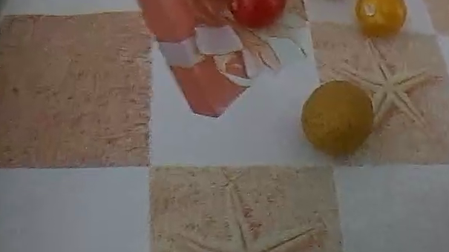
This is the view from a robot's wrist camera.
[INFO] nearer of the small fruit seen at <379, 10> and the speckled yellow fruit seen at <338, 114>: speckled yellow fruit
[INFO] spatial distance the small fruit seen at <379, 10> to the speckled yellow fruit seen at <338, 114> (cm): 6.0
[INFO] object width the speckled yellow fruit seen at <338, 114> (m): 0.024
